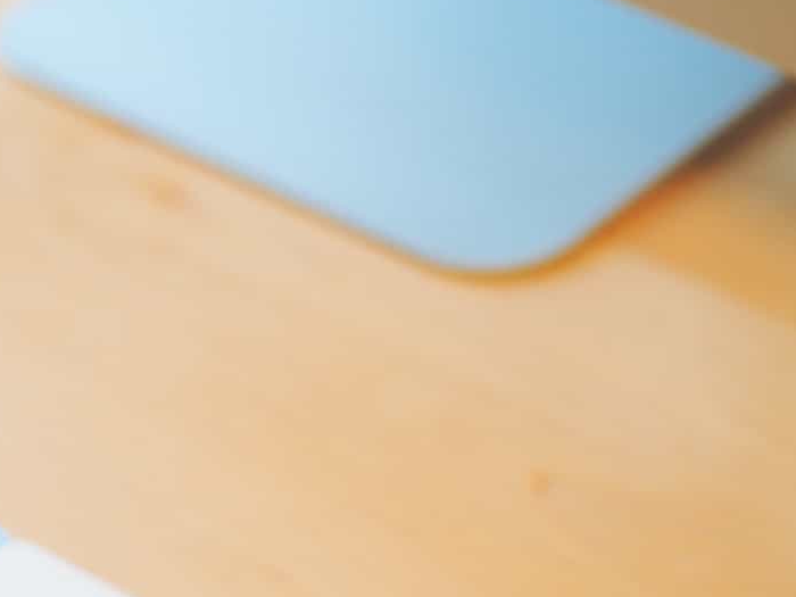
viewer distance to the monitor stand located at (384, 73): 103.8 cm
